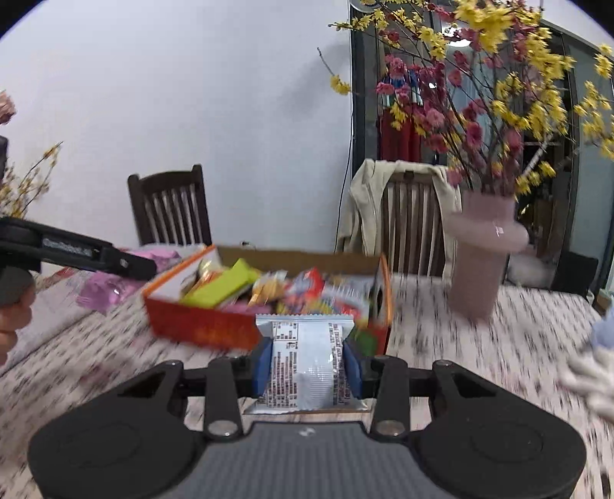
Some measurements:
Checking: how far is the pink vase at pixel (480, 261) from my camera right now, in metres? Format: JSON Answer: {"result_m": 0.366}
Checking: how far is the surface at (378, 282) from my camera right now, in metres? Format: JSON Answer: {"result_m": 0.429}
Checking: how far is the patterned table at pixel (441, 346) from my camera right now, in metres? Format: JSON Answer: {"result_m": 0.341}
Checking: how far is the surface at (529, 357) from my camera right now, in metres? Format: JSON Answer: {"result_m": 0.292}
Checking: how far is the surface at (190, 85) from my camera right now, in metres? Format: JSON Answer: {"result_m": 0.951}
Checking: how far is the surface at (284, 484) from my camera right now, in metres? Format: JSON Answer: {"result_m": 0.040}
